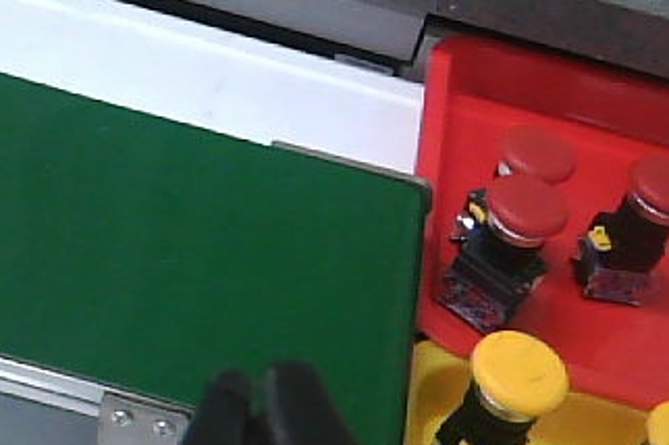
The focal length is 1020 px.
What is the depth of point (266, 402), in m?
0.102
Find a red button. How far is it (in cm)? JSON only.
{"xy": [541, 152], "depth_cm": 49.2}
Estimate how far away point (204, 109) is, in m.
0.594
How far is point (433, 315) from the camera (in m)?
0.468
